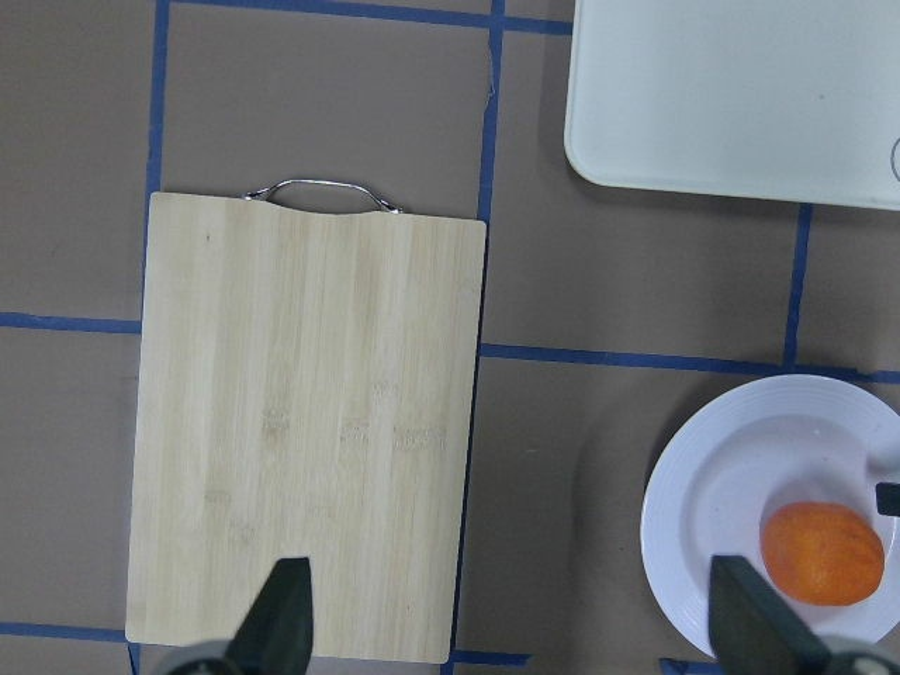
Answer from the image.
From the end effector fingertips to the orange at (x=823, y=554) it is 374 mm.
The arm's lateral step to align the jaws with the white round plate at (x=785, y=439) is 235 mm right.
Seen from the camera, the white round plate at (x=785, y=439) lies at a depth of 486 mm.
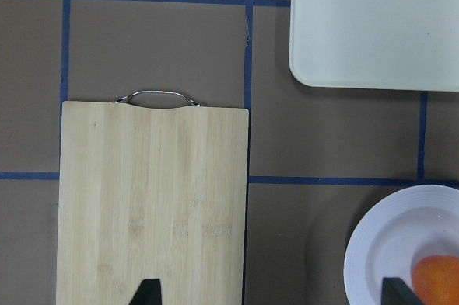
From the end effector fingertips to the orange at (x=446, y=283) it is 370 mm.
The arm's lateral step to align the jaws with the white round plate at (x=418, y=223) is 228 mm right.
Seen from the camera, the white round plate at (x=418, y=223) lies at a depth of 484 mm.
